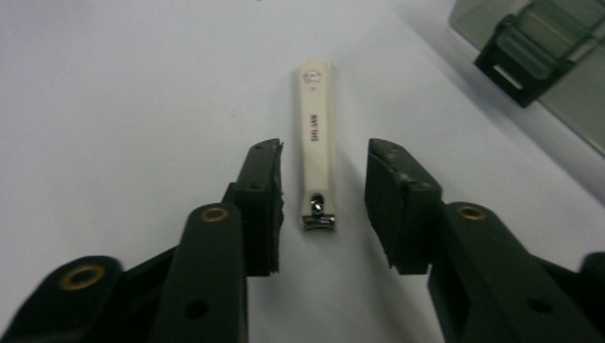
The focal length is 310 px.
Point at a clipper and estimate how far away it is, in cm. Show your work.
Position in the image: (314, 70)
Endpoints: (302, 145), (331, 144)
Apparent size = sqrt((331 - 302)**2 + (145 - 144)**2) = 29 px
Physical size ~ 1.1 cm
Distance = focal length * physical size / apparent size = 310 * 1.1 / 29 = 11.8 cm
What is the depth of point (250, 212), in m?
0.076
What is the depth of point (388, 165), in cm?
8.3
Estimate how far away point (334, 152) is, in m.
0.121
